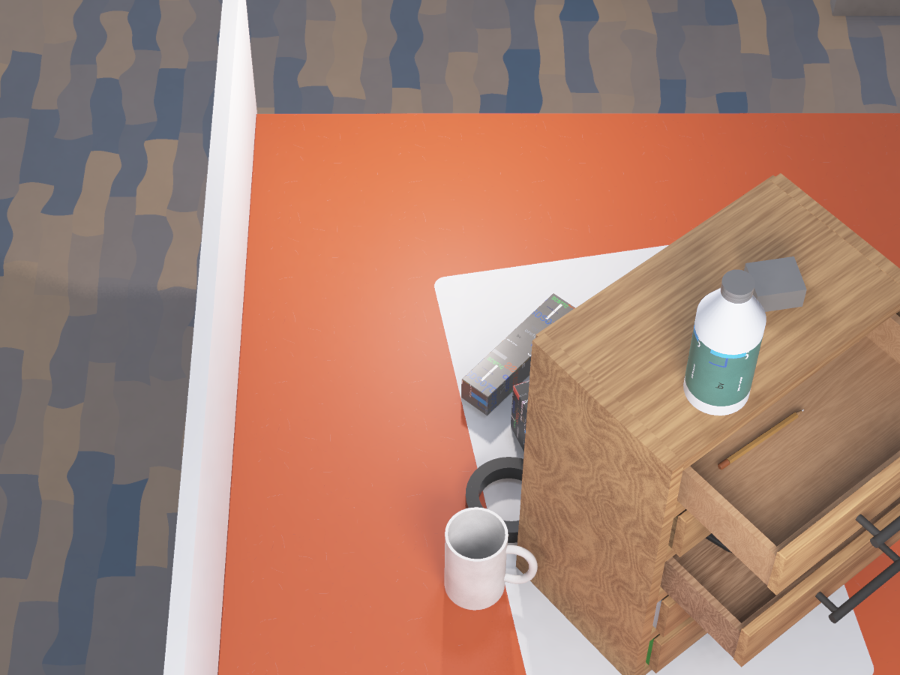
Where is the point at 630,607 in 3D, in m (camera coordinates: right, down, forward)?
(0.195, 0.292, 2.067)

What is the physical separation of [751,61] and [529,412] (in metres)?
1.801

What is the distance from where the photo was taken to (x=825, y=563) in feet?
6.500

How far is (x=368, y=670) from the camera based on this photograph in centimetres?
218.4

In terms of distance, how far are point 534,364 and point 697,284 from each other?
0.188 metres

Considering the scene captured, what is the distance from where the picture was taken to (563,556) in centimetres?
213.9

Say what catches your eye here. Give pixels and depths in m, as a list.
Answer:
- bottle (725,346): 1.776 m
- pencil (759,439): 1.938 m

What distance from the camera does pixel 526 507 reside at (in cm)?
215.1

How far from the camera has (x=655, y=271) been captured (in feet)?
6.469

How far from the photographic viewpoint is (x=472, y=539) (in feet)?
7.341

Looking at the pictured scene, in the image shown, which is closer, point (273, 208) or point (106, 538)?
point (273, 208)

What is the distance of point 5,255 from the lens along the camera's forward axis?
10.926 feet

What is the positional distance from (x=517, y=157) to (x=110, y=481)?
2.897 ft

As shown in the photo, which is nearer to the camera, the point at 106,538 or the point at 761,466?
the point at 761,466

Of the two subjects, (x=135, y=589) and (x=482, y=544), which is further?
(x=135, y=589)

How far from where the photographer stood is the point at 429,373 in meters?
2.439

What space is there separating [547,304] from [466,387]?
163mm

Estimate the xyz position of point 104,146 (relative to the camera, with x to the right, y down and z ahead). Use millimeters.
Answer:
(-629, -347, 3488)
